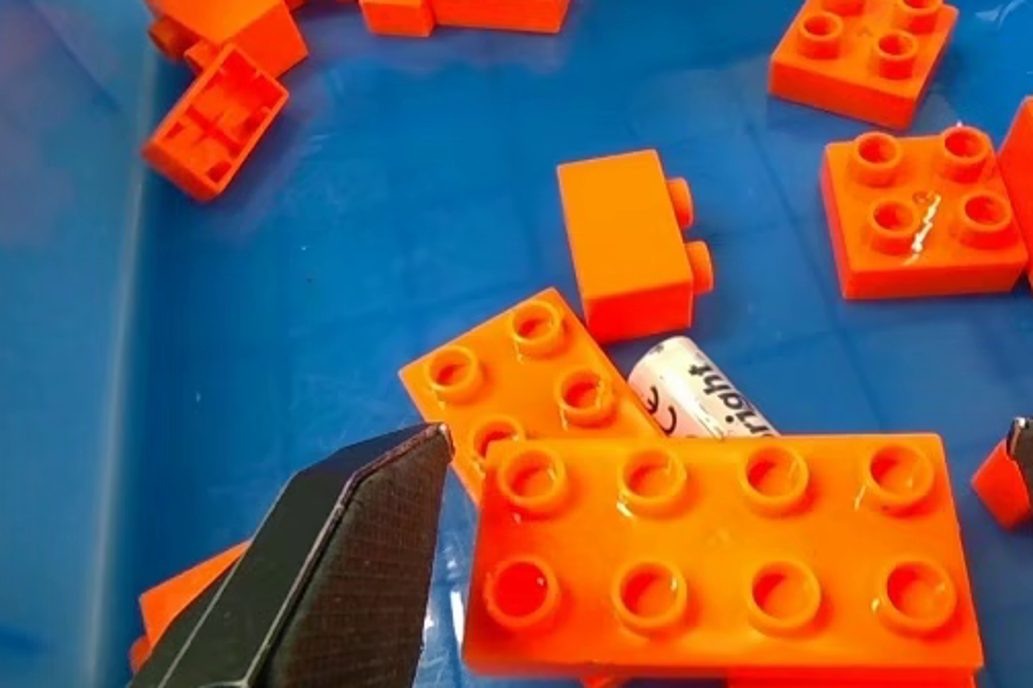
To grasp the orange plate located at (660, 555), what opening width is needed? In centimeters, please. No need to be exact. Around 3 cm across.
